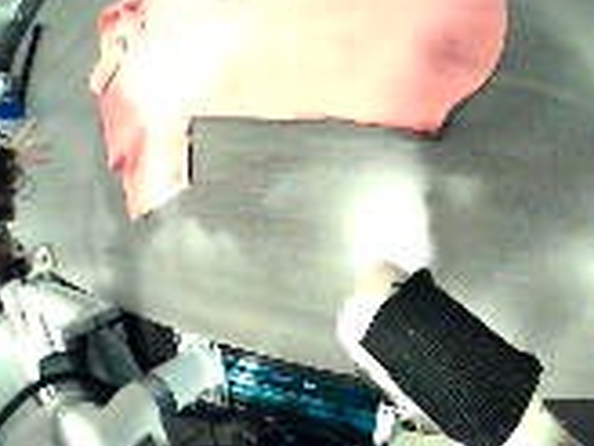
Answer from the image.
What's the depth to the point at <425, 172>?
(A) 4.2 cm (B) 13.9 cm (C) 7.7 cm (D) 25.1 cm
D
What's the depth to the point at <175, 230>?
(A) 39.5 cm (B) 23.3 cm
A
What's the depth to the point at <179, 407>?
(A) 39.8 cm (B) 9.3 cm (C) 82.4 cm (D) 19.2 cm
A
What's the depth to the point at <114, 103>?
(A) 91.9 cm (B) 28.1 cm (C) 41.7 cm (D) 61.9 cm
C
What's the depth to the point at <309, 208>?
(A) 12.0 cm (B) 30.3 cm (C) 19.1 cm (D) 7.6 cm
B
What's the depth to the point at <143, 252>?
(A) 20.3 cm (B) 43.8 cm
B
